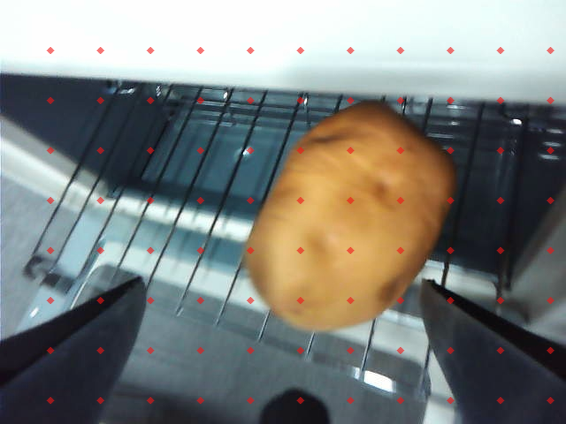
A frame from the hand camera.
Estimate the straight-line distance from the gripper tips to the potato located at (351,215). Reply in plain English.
About 0.034 m from the potato located at (351,215).
